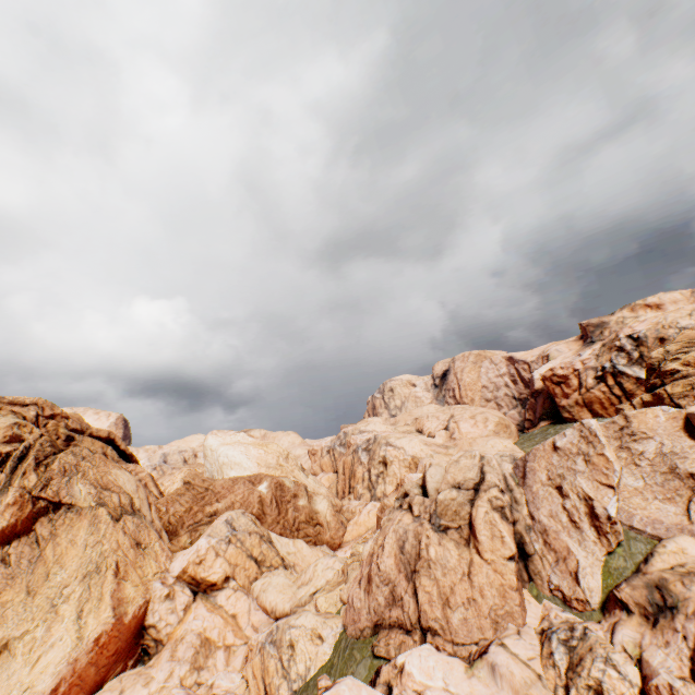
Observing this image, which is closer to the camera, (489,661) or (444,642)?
(489,661)

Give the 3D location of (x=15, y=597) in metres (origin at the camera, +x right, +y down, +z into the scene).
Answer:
(-24.67, 18.64, 25.92)

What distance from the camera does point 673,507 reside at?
53.7ft

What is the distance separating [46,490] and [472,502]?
35.9 metres

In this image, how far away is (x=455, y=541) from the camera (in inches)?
802

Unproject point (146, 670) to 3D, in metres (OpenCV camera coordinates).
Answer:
(-15.96, 25.74, 27.73)

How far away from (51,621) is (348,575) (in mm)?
22014

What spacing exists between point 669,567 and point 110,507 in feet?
140

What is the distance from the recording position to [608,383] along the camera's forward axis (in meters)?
62.8

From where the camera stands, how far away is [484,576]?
17644mm

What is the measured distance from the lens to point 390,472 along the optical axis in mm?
65935

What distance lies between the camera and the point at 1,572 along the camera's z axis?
86.7 feet

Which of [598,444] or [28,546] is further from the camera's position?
[28,546]

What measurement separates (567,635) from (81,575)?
3486cm

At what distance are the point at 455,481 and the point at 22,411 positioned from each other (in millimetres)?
43671

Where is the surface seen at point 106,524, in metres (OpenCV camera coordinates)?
(-22.53, 16.59, 32.58)

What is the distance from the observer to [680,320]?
57330mm

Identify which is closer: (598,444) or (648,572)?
(648,572)

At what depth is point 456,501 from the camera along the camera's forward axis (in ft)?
68.9

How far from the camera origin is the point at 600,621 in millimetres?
14868

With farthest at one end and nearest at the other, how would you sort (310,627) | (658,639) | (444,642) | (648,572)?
1. (310,627)
2. (444,642)
3. (648,572)
4. (658,639)

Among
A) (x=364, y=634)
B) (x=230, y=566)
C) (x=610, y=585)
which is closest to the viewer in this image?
(x=610, y=585)

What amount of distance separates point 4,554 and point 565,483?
4028 cm
